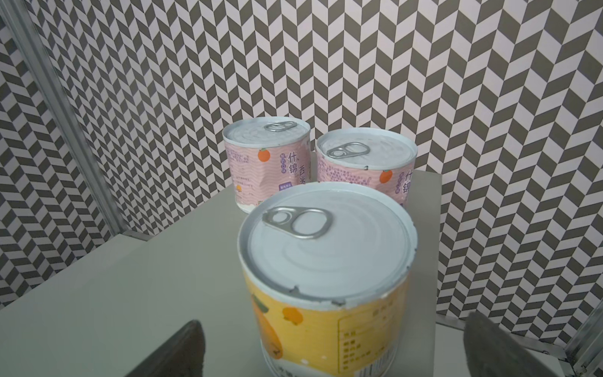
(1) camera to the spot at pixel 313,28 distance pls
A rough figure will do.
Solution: 39 centimeters.
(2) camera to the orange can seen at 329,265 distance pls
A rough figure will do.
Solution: 9 centimeters.
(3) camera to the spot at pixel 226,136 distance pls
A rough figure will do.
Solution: 22 centimeters.
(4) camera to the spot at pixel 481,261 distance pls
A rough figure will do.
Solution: 43 centimeters.
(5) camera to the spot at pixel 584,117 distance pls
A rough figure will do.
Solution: 29 centimeters.
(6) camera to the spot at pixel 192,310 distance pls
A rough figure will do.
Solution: 15 centimeters.
